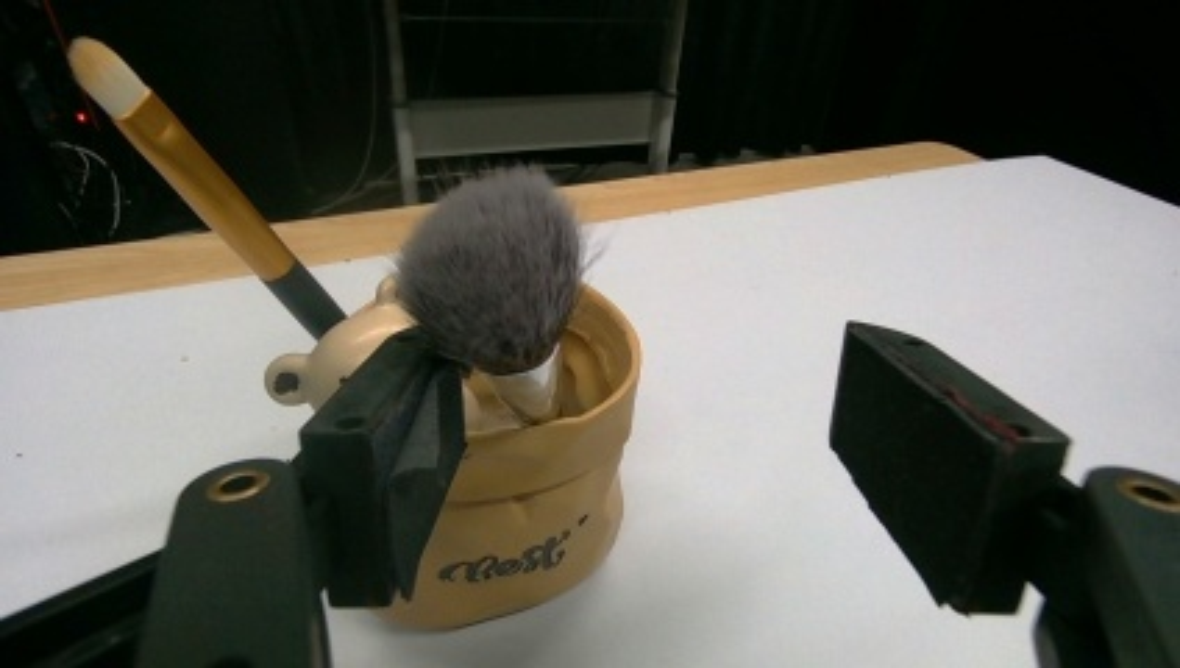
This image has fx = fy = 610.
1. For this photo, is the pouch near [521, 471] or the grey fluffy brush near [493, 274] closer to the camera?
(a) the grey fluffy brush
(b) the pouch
a
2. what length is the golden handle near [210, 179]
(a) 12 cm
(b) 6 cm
b
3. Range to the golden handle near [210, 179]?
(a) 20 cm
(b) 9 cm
b
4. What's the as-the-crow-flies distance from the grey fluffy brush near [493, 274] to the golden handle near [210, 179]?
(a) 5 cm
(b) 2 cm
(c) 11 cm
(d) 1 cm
a
